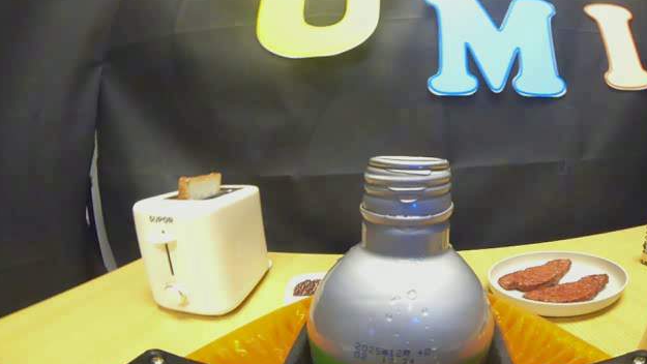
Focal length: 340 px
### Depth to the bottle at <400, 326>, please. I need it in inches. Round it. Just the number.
3

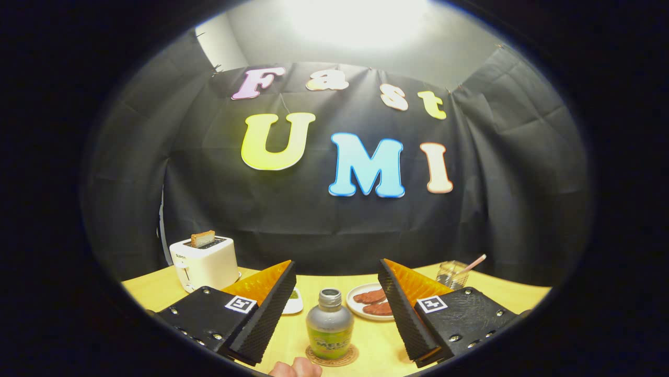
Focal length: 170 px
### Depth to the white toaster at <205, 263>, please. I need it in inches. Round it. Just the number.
10

